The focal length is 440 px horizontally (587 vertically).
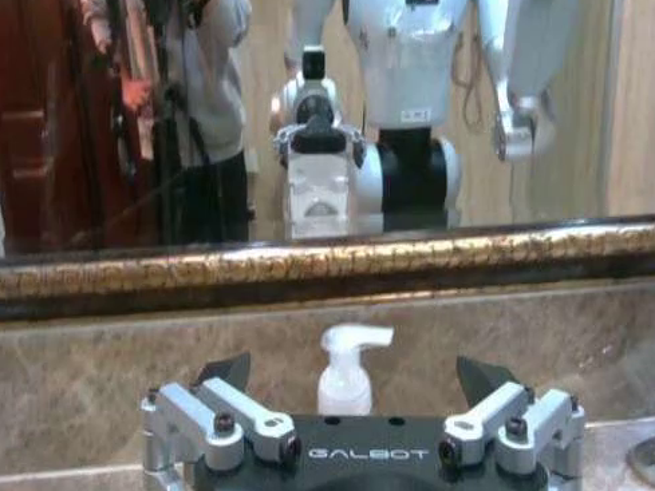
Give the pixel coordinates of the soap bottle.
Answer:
(346, 368)

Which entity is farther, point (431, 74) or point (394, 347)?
point (431, 74)

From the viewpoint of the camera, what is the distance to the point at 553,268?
0.29 metres

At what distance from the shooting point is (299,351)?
1.017 feet

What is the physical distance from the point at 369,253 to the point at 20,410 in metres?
0.26

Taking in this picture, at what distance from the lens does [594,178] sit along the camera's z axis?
1.90 metres

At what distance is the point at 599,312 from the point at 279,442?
0.28 m

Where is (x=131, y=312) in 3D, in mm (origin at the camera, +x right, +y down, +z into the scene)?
(-133, 34, 301)

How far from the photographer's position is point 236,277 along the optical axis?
0.29 meters

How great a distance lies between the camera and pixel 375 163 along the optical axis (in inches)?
25.87

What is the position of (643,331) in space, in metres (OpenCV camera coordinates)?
(0.220, 0.045, 0.304)

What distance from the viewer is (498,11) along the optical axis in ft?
2.01

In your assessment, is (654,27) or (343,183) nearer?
(343,183)

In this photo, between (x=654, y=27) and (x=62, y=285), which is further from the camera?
(x=654, y=27)

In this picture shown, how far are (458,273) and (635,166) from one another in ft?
5.85

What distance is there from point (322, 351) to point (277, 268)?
5.8 centimetres

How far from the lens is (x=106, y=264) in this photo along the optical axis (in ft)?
0.94

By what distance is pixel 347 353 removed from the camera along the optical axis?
238mm

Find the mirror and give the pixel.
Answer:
[300, 72]
